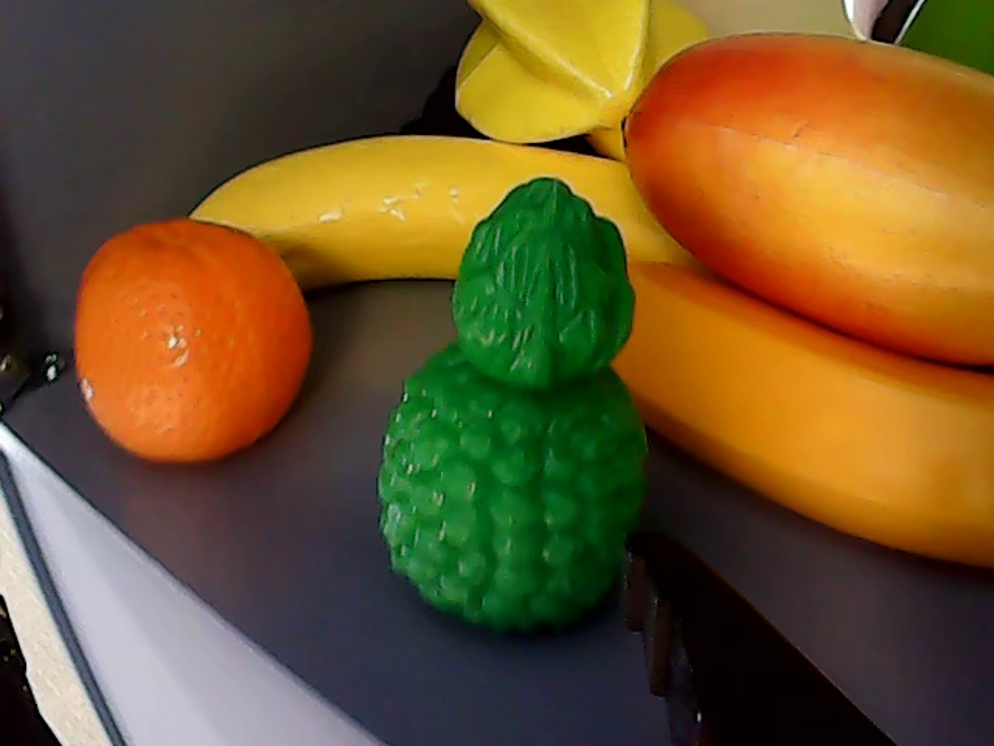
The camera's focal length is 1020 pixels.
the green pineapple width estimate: 3.6 cm.
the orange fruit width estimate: 5.0 cm.
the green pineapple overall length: 6.5 cm.
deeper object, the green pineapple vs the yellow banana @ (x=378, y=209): The yellow banana.
